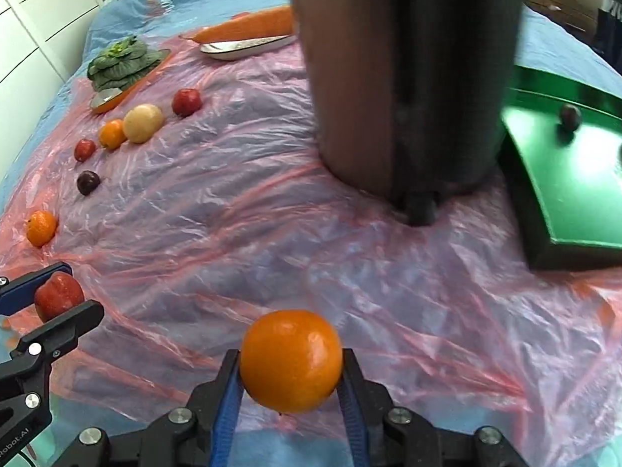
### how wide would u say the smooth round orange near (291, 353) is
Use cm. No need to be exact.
Approx. 4cm.

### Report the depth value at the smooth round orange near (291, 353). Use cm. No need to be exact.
Approx. 10cm.

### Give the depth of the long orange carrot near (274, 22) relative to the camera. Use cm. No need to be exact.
Approx. 31cm.

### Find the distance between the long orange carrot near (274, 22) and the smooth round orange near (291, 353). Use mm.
Approx. 431mm.

